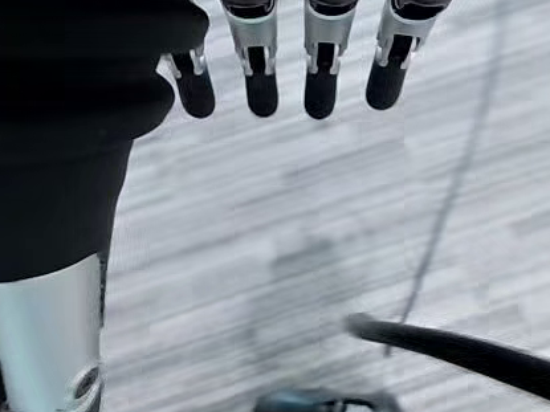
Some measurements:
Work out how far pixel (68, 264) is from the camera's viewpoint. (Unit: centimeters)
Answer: 8.3 centimeters
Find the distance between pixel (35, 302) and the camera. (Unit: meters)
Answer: 0.082 meters
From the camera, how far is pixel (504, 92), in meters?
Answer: 0.671 meters
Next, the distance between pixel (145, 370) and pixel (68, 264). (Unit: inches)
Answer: 23.9 inches
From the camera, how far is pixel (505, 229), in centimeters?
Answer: 60.9 centimeters
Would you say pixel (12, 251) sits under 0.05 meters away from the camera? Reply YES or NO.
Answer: NO
